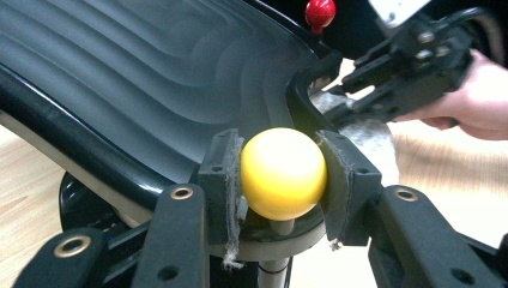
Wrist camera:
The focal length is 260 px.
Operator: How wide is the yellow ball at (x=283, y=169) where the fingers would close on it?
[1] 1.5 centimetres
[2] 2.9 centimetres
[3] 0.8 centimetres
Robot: [2]
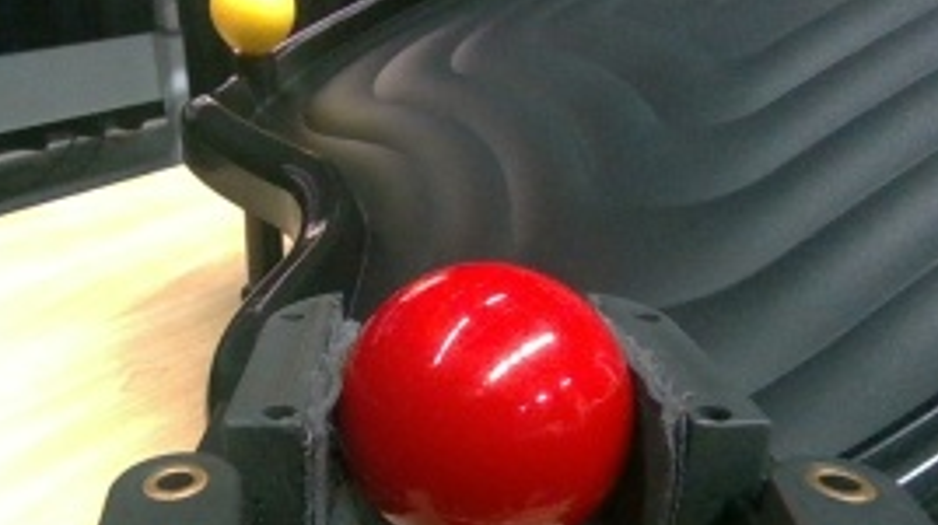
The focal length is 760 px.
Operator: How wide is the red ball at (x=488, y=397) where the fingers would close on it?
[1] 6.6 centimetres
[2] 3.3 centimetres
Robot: [2]
